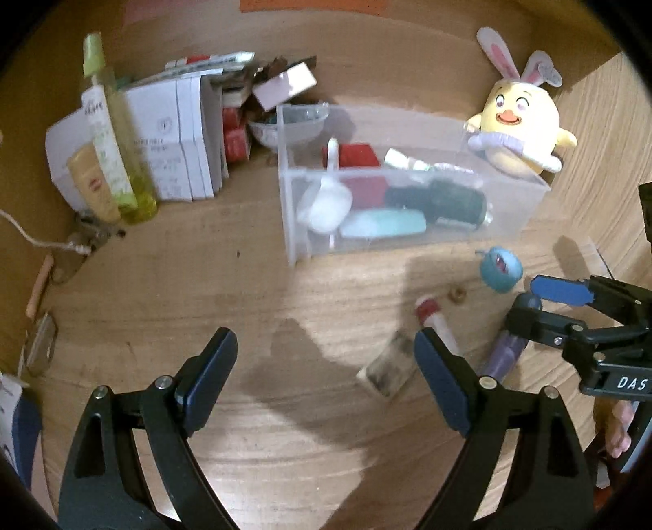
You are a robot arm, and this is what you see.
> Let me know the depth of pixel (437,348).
About 8.8 cm
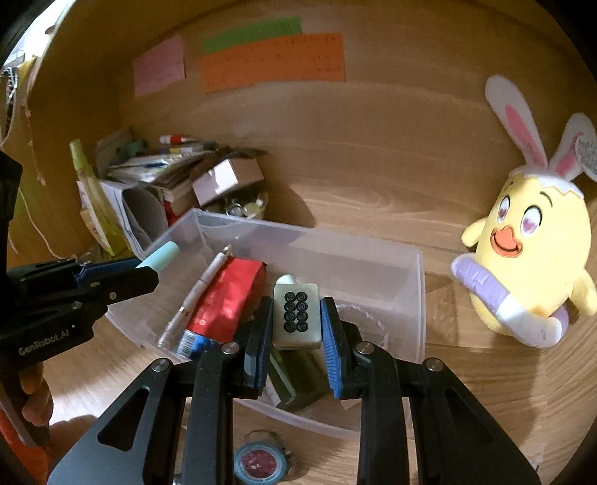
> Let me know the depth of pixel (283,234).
About 22.8 cm
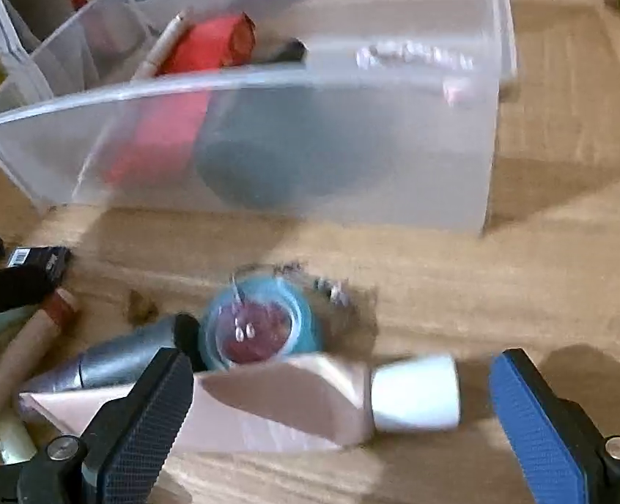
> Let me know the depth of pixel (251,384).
About 12.4 cm
